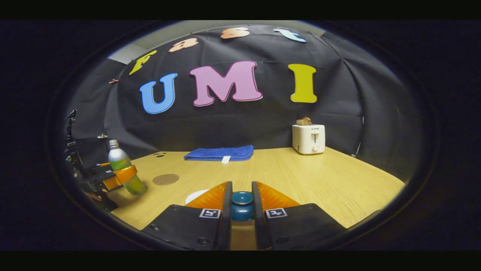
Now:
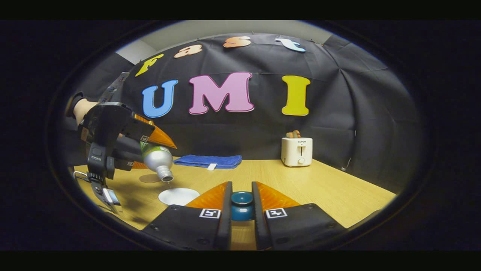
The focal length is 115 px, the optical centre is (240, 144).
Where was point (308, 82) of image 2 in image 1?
[314, 70]
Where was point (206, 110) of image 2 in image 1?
[212, 100]
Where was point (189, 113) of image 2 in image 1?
[194, 106]
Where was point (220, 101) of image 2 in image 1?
[226, 90]
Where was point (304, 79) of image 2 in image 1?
[310, 68]
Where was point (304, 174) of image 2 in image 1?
[318, 162]
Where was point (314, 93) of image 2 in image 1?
[321, 80]
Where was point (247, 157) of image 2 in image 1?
[259, 147]
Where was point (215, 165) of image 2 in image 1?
[228, 157]
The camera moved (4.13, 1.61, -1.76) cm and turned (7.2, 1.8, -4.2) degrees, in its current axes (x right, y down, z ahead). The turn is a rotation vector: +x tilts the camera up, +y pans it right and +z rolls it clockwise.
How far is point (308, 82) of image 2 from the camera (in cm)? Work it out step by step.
Same point in image 1: (314, 70)
Lens distortion: too large to triangulate
Depth: about 48.1 cm
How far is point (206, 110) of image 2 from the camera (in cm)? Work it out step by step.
Same point in image 1: (212, 100)
Lens distortion: too large to triangulate
Depth: about 58.3 cm
